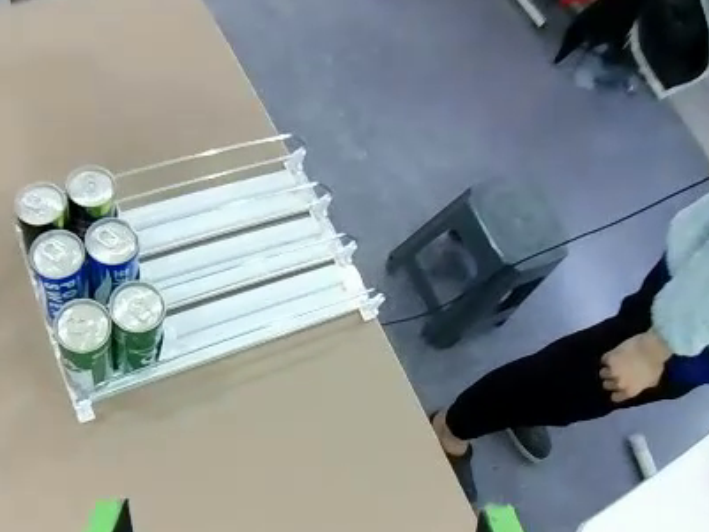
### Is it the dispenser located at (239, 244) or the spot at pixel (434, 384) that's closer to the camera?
The dispenser located at (239, 244), it seems.

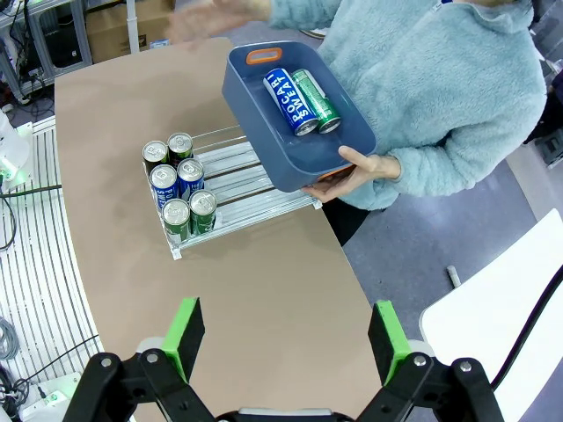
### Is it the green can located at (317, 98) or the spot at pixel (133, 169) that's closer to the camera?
The green can located at (317, 98), it seems.

